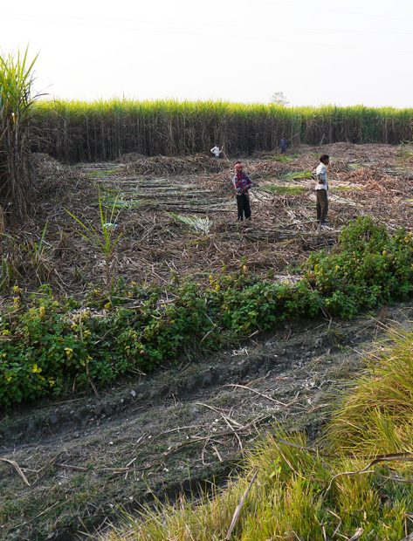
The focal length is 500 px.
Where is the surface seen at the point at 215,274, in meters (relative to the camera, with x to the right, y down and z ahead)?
(0.11, 0.05, 6.21)

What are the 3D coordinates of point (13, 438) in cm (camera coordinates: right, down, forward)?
(-144, 125, 371)

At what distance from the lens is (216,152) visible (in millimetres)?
17047

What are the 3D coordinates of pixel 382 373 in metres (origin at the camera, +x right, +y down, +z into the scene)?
(1.20, 0.70, 3.40)

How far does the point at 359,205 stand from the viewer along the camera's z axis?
10.4 metres

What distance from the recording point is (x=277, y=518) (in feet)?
7.30

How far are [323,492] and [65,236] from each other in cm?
559

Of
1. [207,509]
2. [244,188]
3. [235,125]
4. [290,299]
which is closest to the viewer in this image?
[207,509]

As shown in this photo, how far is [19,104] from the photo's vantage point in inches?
301

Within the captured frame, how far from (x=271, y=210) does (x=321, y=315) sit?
4.68 m

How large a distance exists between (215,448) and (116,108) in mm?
17291

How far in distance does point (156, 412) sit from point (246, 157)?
1812 cm

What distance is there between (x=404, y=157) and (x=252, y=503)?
19660mm

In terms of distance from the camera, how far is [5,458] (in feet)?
11.3

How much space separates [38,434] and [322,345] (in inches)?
107

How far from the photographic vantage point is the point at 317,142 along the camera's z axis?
1024 inches

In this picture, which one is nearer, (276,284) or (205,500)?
(205,500)

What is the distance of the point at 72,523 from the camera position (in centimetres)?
286

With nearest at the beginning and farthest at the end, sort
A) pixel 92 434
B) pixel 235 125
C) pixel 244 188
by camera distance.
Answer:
1. pixel 92 434
2. pixel 244 188
3. pixel 235 125

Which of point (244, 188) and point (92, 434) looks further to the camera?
point (244, 188)

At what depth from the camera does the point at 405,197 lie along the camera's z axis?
11523mm

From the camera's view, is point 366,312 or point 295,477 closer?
point 295,477

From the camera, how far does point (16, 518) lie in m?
2.87
